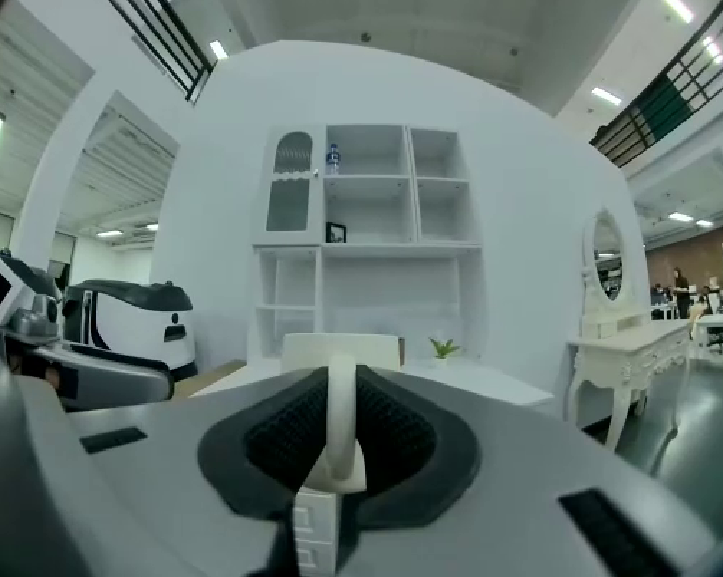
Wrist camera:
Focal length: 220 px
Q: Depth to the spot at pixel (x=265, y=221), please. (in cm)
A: 84.7 centimeters
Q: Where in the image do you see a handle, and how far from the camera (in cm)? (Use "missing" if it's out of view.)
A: (x=342, y=414), 11.0 centimeters
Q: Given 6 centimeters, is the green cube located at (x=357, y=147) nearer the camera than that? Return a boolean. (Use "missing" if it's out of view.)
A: missing
